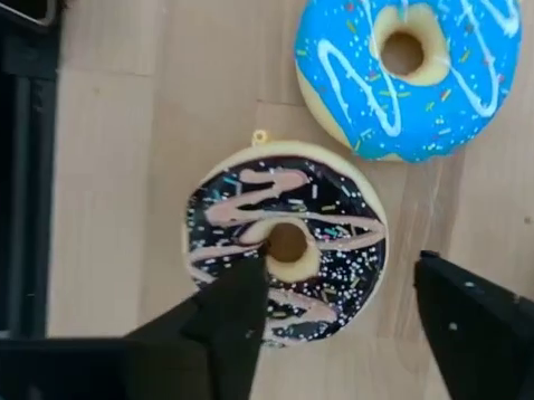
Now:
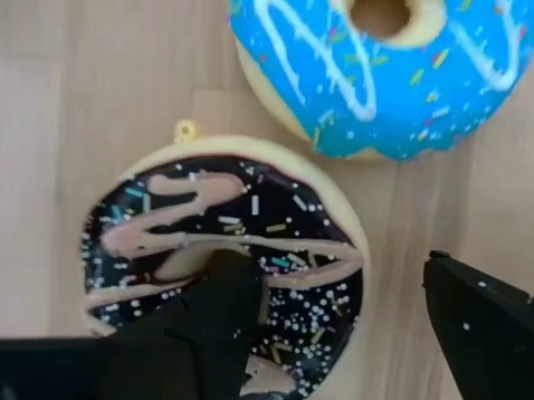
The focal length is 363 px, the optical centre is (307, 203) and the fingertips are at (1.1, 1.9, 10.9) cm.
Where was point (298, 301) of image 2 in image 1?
[342, 259]
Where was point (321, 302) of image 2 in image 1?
[358, 259]
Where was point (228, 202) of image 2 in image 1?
[295, 189]
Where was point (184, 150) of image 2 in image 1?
[263, 151]
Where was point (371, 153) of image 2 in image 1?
[394, 157]
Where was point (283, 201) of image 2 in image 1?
[334, 189]
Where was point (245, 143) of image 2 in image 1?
[307, 148]
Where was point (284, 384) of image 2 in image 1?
[329, 316]
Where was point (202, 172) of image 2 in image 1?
[279, 168]
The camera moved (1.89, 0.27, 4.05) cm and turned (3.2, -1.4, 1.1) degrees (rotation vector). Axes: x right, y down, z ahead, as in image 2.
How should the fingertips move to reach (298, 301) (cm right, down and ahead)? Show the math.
In image 1: (342, 259)
Lens distortion: small
With the camera's turn undone = (342, 259) rotated by (-3.2, 1.4, -1.1) degrees = (353, 279)
Parallax in x = 353 − 298 = 55 px
Pixels from centre = 353 − 307 = 46 px
Depth = (focal length × move right − pixels from centre × move ahead) / parallax = (363 × 1.89 − 46 × 4.05) / 55 = (686.07 − 186.3) / 55 = 499.77 / 55 = 9.1 cm
Right of the camera = (x − centre x) × depth / focal length = (298 − 307) × 9.1 / 363 = -0.2 cm
Down from the camera = (y − centre y) × depth / focal length = (301 − 203) × 9.1 / 363 = 2.5 cm
Offset = (right, down, depth) − fingertips = (-0.2, 2.5, 9.1) − (1.1, 1.9, 10.9) = (-1.3, 0.6, -1.8) cm
Between the fingers? yes
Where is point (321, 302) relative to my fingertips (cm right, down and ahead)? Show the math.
In image 1: (358, 259)
Lens distortion: small
With the camera's turn undone = (358, 259) rotated by (-3.2, 1.4, -1.1) degrees = (369, 279)
Parallax in x = 369 − 321 = 48 px
Pixels from centre = 369 − 307 = 62 px
Depth = (focal length × move right − pixels from centre × move ahead) / parallax = (363 × 1.89 − 62 × 4.05) / 48 = (686.07 − 251.1) / 48 = 434.97 / 48 = 9.1 cm
Right of the camera = (x − centre x) × depth / focal length = (321 − 307) × 9.1 / 363 = 0.4 cm
Down from the camera = (y − centre y) × depth / focal length = (302 − 203) × 9.1 / 363 = 2.5 cm
Offset = (right, down, depth) − fingertips = (0.4, 2.5, 9.1) − (1.1, 1.9, 10.9) = (-0.7, 0.6, -1.8) cm
Between the fingers? yes
